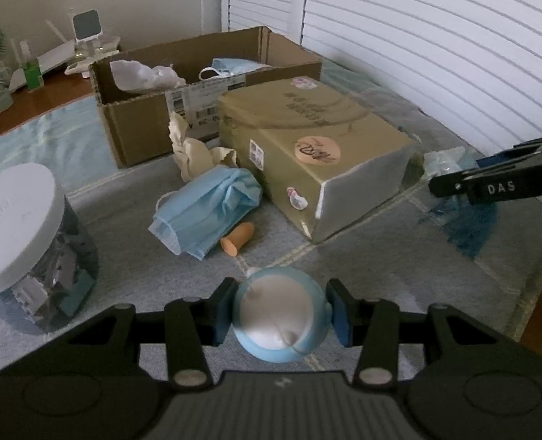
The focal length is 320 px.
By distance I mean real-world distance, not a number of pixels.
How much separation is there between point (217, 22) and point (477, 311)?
1.017 meters

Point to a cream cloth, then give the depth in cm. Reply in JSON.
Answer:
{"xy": [194, 151], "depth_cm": 24.0}

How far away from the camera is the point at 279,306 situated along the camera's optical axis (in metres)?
0.125

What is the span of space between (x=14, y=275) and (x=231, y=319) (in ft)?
0.389

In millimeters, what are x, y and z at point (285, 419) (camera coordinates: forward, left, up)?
(49, -2, -36)

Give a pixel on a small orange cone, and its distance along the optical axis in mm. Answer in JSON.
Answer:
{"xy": [238, 240], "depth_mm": 207}

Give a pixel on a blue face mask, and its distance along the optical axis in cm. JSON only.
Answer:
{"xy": [211, 206], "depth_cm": 20.5}

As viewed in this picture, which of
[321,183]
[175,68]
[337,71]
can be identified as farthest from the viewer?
[337,71]

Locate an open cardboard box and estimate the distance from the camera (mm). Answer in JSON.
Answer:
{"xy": [139, 130], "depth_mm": 245}

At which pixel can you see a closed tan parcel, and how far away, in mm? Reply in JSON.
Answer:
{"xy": [312, 138], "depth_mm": 199}

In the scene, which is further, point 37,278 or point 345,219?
point 345,219

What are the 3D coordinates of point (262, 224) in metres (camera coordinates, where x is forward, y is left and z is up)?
(0.228, 0.006, -0.004)

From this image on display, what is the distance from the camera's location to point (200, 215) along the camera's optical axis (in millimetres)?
198

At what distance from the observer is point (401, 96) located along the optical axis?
15.76 inches

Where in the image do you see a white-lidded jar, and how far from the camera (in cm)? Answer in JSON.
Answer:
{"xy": [12, 231], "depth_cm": 13.1}

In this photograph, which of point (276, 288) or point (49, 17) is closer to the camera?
point (276, 288)

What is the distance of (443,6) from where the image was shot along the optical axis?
0.274m

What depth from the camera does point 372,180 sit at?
0.206 meters

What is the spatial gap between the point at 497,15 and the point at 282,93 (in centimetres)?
26.7

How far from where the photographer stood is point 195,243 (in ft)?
0.641

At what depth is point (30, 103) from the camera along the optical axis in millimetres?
494

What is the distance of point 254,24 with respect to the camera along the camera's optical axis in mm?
707

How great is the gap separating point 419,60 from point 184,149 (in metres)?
0.325
